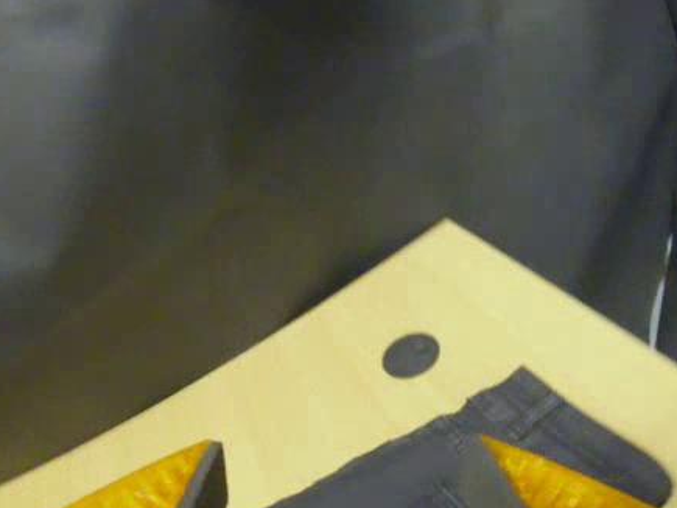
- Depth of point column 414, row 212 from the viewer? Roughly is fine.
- 22 inches
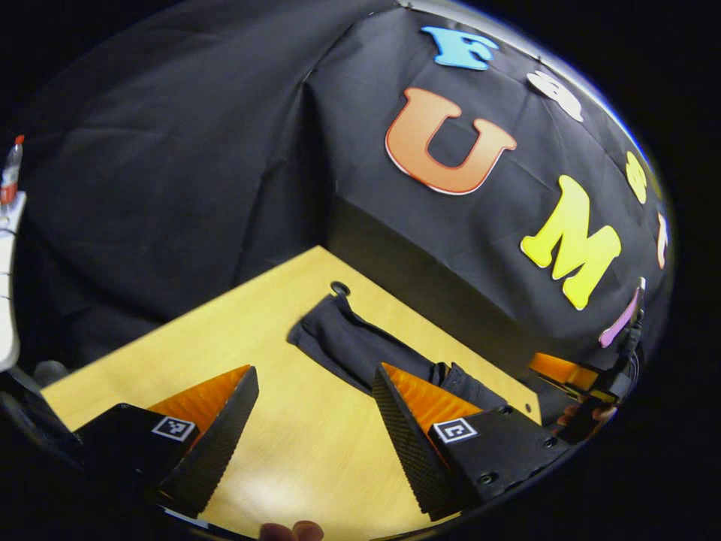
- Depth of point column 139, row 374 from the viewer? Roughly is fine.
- 7 inches
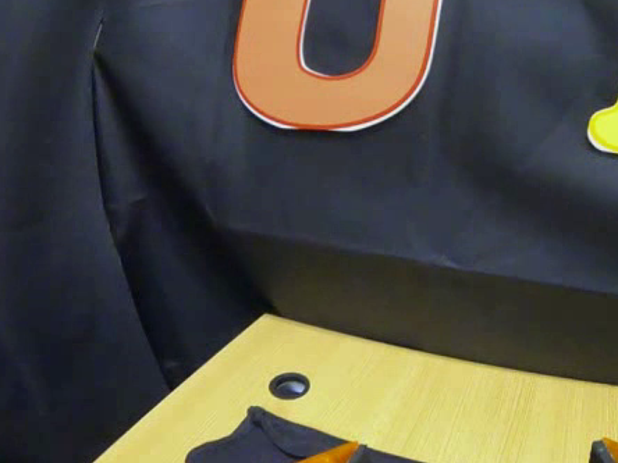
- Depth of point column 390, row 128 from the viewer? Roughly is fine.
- 19 inches
